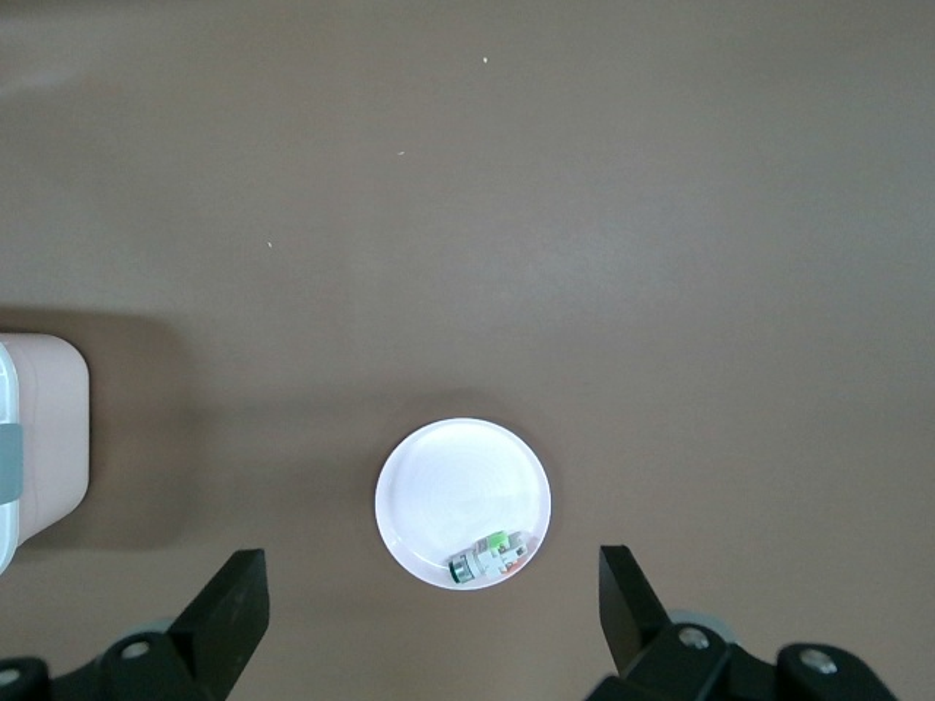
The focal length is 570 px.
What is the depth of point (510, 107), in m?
0.58
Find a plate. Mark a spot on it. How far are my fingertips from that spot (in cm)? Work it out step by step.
Where the fingertips would meet: at (433, 558), depth ≈ 16.4 cm
Plate: at (462, 481), depth ≈ 60.5 cm
Forward = object depth − fingertip depth = 60.5 − 16.4 = 44.1 cm
Right of the fingertips ≈ 0.2 cm
Down from the fingertips ≈ 7.8 cm
Distance = √(forward² + right² + down²) = √(44.1² + 0.2² + 7.8²) = 44.8 cm
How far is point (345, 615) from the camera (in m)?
0.62
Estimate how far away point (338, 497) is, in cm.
61.0
